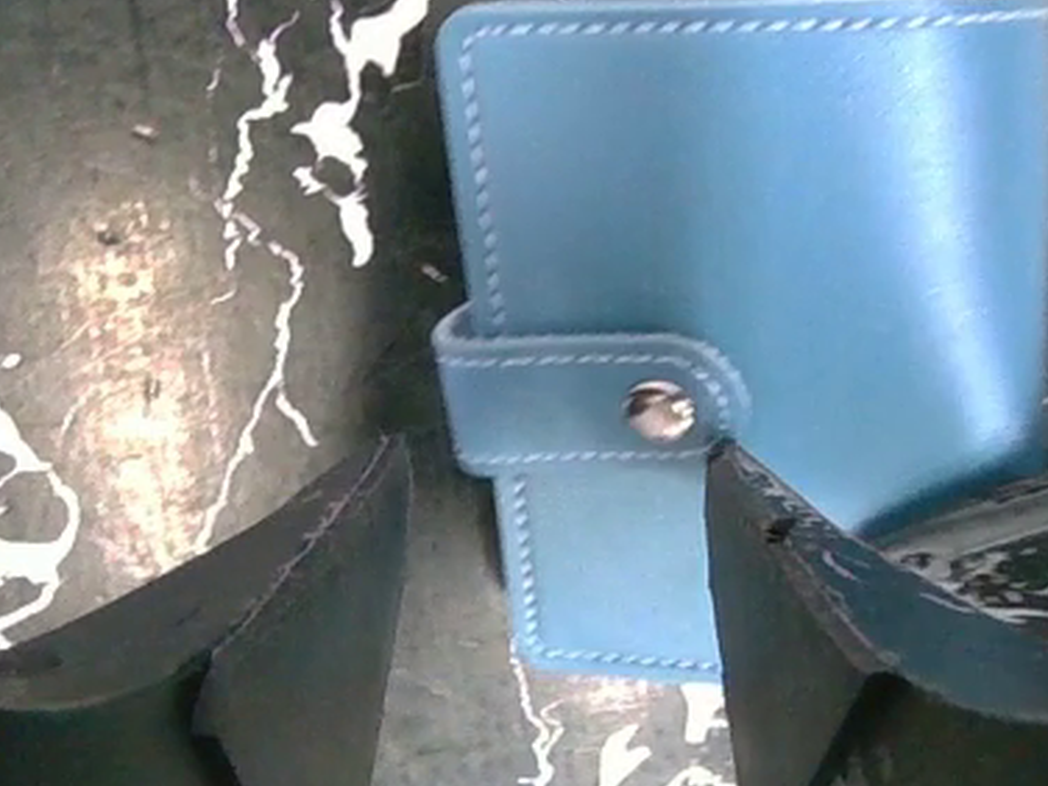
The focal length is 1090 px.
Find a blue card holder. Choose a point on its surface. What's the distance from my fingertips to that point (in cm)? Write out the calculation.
Where the fingertips would meet: pixel (552, 469), depth ≈ 14.9 cm
Blue card holder: pixel (759, 218), depth ≈ 13.3 cm
Ahead = object depth - fingertip depth = 13.3 - 14.9 = -1.6 cm
Right of the fingertips ≈ 2.6 cm
Down from the fingertips ≈ -3.3 cm
Total distance = √(ahead² + right² + down²) = √((-1.6)² + 2.6² + (-3.3)²) = 4.5 cm
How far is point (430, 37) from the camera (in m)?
0.177
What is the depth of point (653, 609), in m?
0.157
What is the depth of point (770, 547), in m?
0.106
